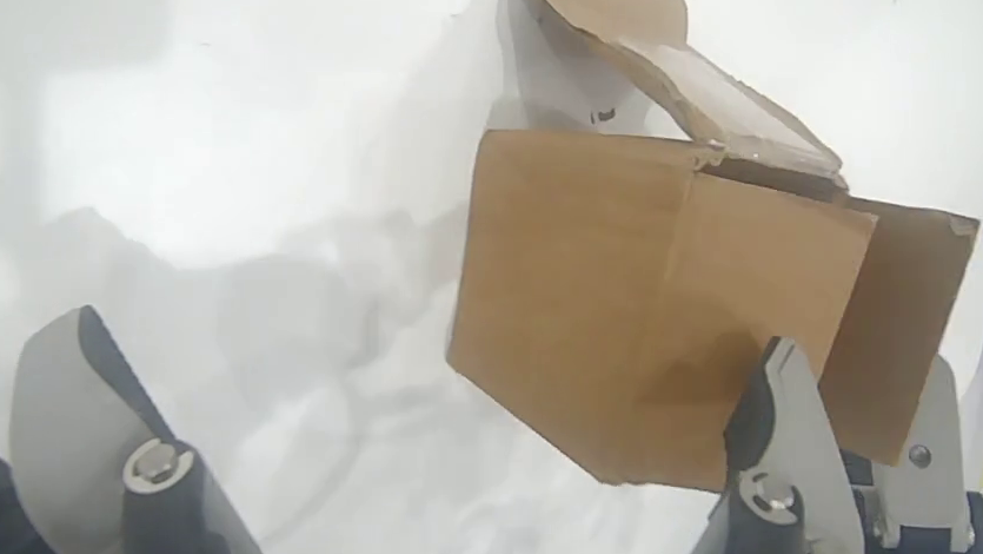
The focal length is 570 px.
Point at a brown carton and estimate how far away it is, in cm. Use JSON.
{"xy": [632, 276], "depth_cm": 13.7}
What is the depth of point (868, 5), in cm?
27.1
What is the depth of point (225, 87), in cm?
14.0
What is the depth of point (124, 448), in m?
0.080
